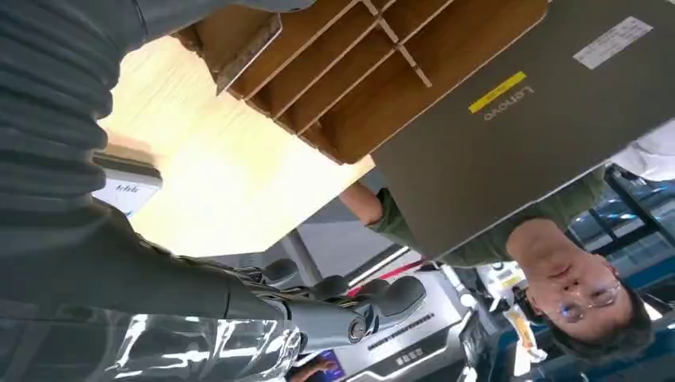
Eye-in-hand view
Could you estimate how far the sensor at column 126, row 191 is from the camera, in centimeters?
The camera is 36.2 cm from the sensor at column 126, row 191.

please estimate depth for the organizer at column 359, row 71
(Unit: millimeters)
255 mm or so.

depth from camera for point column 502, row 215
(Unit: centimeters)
The depth is 37.4 cm.

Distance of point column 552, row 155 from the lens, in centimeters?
The depth is 36.7 cm.

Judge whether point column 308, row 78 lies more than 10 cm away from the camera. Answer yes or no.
Yes.

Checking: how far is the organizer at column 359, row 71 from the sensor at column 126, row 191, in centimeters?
Estimated: 27.6 cm.

